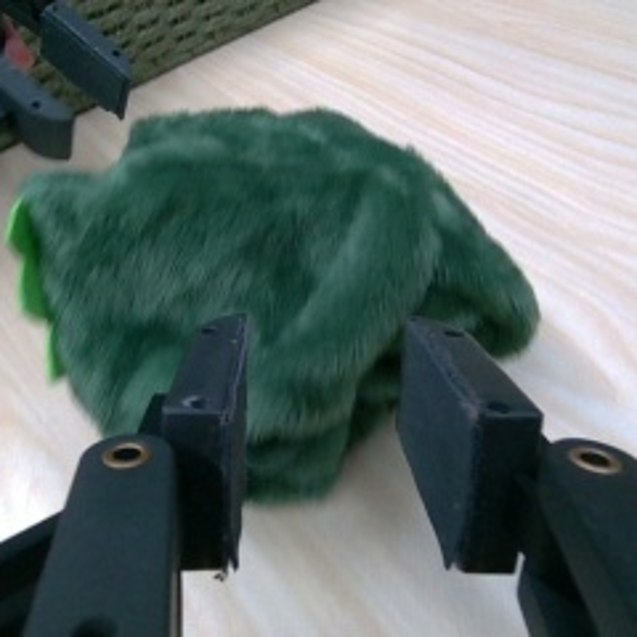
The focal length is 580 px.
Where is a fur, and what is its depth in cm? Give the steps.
Pixel: (277, 250)
Endpoints: (82, 404), (420, 160)
Apparent size = √((420 - 82)² + (404 - 160)²) = 417 px
Real size ≈ 12.9 cm
Distance = focal length · real size / apparent size = 580 · 12.9 / 417 = 17.9 cm
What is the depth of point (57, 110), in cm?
19.2
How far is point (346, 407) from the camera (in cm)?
16.5
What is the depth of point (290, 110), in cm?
33.1
